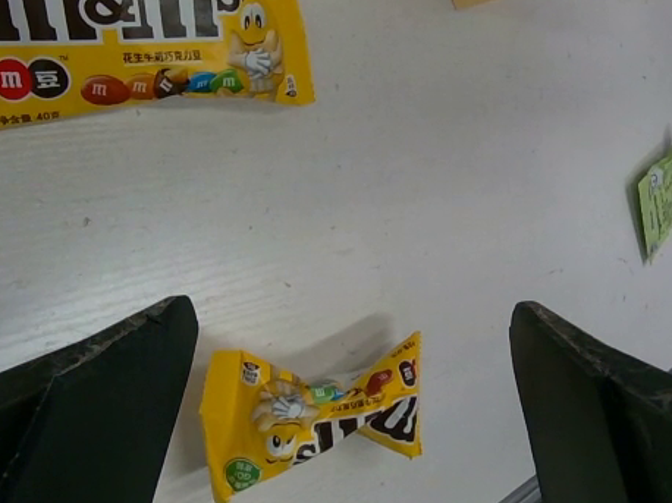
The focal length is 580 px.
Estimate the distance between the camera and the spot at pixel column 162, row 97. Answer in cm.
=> Looks like 20.9 cm.
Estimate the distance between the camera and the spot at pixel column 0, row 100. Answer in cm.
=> Looks like 18.8 cm.
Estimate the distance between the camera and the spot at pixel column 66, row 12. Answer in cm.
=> Looks like 18.4 cm.
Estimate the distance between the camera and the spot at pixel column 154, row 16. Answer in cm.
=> Looks like 19.4 cm.
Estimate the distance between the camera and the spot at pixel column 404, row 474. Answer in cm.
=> Looks like 34.4 cm.
